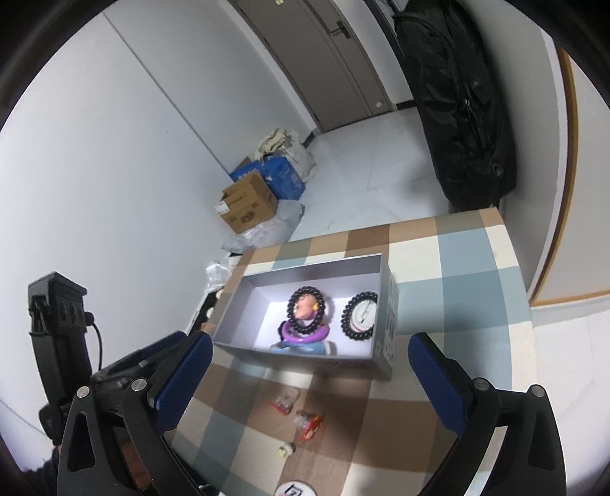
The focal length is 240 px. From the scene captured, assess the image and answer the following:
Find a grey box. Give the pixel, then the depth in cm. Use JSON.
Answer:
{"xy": [376, 355], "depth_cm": 14.9}

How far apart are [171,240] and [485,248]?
3.814 ft

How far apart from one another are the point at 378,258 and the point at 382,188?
1.03 m

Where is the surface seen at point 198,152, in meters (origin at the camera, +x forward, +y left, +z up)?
(1.113, 0.643, 0.637)

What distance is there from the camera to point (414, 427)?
14.1cm

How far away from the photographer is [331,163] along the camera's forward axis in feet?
5.32

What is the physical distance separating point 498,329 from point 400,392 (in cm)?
10.3

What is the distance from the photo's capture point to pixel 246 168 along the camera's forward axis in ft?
4.11

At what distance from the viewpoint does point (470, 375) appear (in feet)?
0.47

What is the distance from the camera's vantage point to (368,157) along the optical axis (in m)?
1.41

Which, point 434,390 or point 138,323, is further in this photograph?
point 138,323

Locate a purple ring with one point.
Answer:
[305,336]

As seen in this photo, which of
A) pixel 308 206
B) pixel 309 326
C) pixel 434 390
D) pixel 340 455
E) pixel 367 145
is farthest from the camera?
pixel 367 145

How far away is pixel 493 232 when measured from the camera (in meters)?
0.21

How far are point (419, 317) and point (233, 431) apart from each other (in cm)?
23.9

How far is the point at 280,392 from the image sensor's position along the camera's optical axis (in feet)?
0.73

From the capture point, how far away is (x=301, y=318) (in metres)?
0.26

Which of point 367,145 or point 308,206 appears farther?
point 367,145

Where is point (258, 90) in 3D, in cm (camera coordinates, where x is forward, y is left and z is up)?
(156.4, 45.3, 148.3)

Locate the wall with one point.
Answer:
(539, 165)
